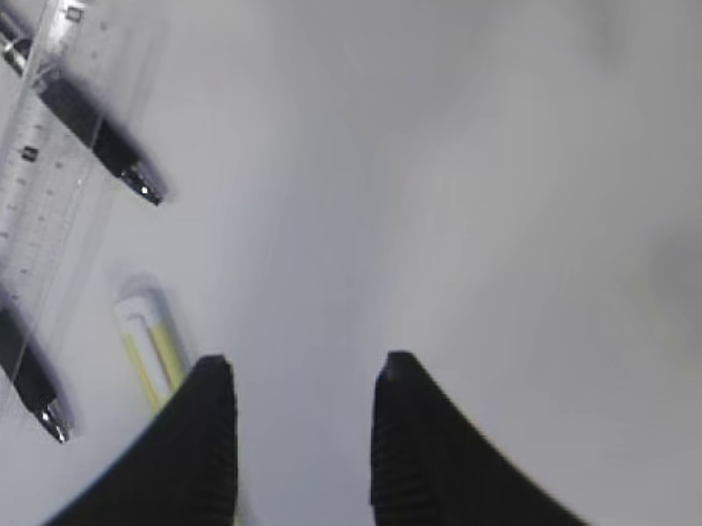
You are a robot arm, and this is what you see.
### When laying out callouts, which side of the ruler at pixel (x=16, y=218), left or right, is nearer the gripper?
Right

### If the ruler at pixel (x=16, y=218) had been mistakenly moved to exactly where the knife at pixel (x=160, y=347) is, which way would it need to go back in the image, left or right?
Left

